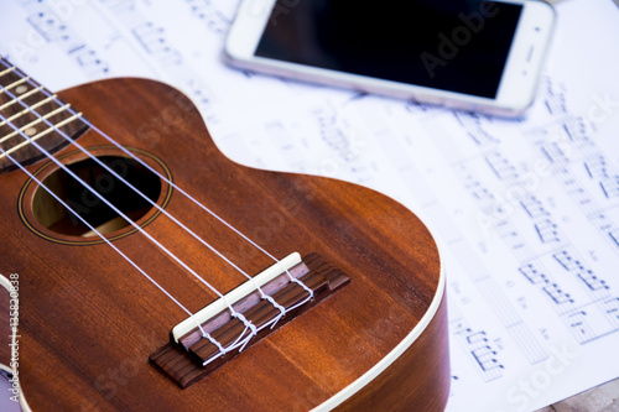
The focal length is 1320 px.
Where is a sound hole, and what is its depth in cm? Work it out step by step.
Pixel: (93, 201)
Edge pixels: (32, 210), (160, 181)
Span in pixels = √((160 − 32)² + (210 − 181)²) = 131 px
Actual span ≈ 4.9 cm
Depth = focal length × actual span ÷ span in pixels = 1320 × 4.9 ÷ 131 = 49.4 cm
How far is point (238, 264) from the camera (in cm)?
44.9
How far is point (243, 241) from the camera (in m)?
0.455
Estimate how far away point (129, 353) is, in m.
0.427
